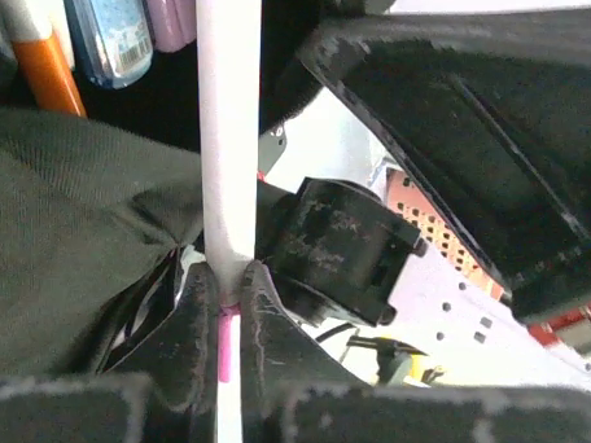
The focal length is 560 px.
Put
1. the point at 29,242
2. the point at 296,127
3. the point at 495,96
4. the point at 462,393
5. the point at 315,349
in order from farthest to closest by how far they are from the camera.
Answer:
the point at 296,127 → the point at 29,242 → the point at 495,96 → the point at 315,349 → the point at 462,393

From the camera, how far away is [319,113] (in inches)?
20.85

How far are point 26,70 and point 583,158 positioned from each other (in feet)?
0.463

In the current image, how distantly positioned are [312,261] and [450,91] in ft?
0.643

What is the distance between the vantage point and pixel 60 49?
5.63 inches

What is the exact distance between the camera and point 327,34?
13.8 cm

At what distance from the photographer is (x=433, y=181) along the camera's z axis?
151 millimetres

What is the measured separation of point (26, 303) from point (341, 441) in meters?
0.193

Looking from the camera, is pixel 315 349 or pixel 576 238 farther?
pixel 576 238

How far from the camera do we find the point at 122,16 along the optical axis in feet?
0.544

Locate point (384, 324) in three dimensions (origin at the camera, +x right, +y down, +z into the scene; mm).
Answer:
(51, 61, 338)

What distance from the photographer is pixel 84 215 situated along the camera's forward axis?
19.9 centimetres

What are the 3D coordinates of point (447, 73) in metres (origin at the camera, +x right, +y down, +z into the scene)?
(0.036, -0.035, 0.134)

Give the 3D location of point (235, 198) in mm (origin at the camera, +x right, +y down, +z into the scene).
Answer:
(-14, -5, 124)

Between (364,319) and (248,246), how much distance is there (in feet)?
0.683

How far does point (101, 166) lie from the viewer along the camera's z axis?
15.3cm

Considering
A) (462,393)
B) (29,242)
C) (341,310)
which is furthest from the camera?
(341,310)

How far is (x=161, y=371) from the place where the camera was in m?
0.076

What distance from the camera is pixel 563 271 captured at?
138 mm

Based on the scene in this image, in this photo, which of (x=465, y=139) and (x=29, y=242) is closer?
(x=465, y=139)

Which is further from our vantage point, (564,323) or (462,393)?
(564,323)

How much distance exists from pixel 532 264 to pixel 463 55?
55 mm

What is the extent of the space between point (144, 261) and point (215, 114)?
0.159 meters
